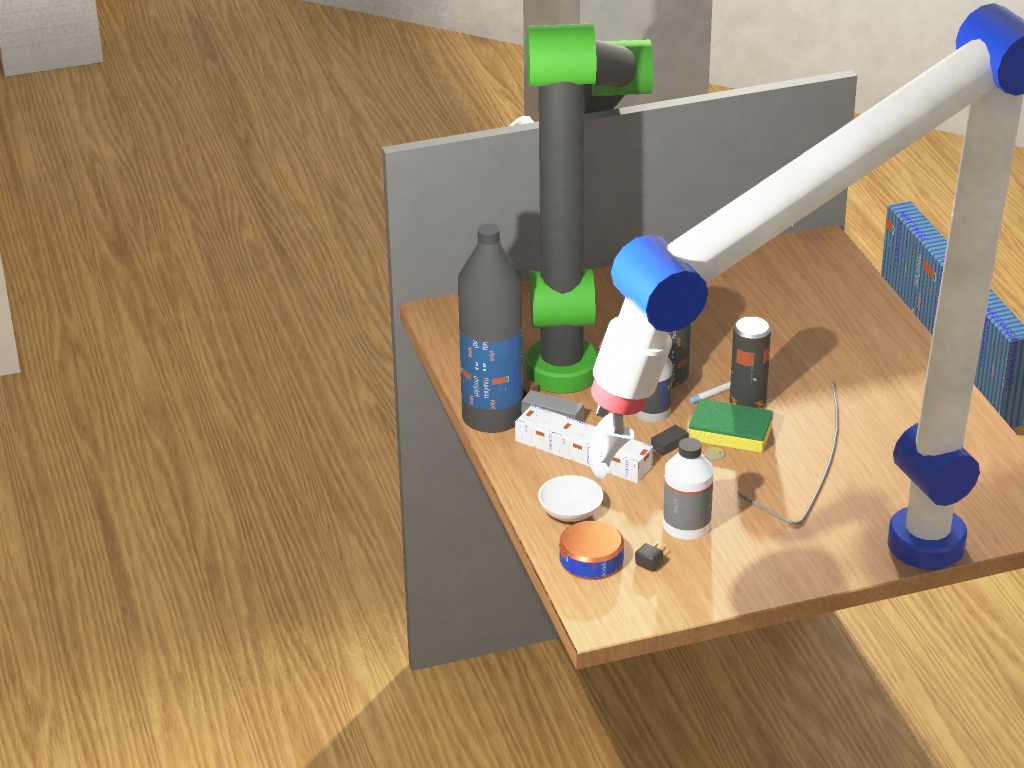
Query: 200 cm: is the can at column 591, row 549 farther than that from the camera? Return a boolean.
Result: True
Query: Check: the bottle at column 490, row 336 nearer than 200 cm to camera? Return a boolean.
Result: False
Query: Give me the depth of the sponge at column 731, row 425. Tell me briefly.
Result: Roughly 315 cm from the viewpoint.
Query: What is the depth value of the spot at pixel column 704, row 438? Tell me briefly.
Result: 315 cm from the camera.
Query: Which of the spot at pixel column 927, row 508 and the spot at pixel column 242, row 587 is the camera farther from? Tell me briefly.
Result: The spot at pixel column 242, row 587 is more distant.
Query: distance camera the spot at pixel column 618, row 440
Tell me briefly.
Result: That's 254 cm.
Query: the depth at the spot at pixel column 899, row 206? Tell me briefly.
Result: The camera is 473 cm from the spot at pixel column 899, row 206.
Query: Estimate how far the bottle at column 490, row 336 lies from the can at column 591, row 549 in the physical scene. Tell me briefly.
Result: Best guess: 36 cm.
